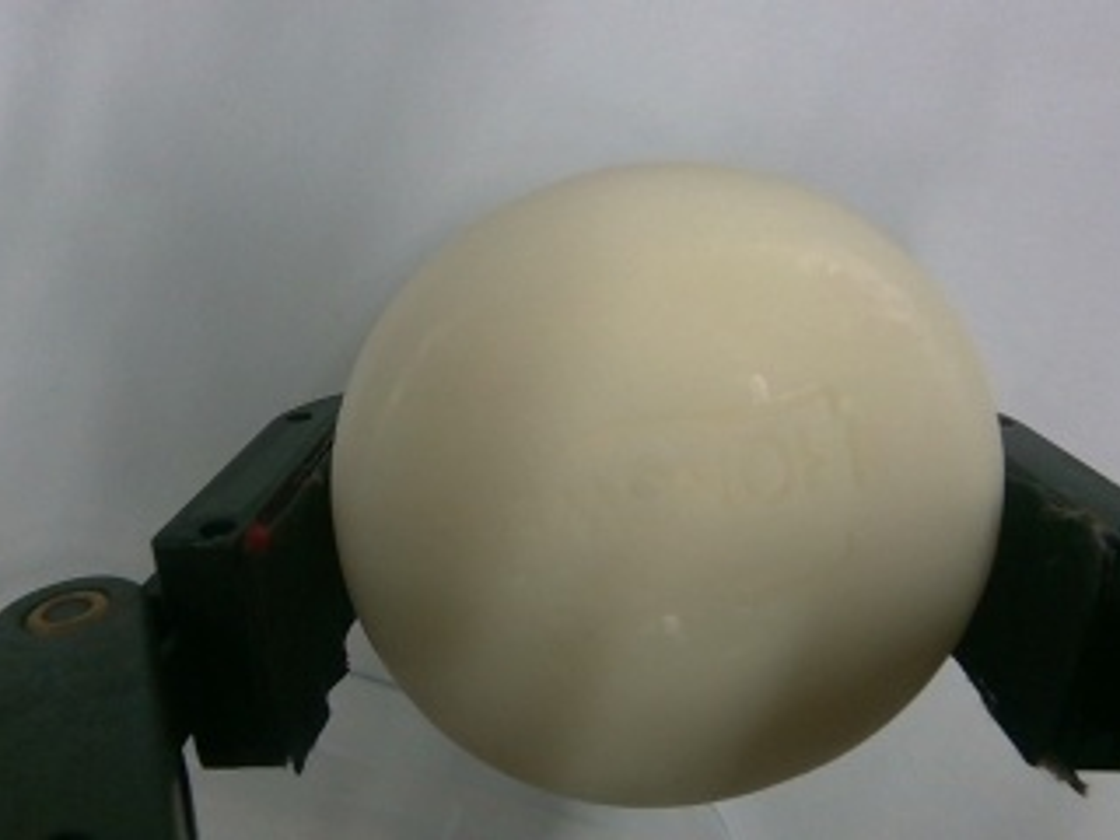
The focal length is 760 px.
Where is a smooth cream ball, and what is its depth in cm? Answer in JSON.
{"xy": [666, 435], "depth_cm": 6.9}
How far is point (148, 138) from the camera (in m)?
0.116
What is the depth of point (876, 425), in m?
0.070
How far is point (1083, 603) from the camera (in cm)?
6.9
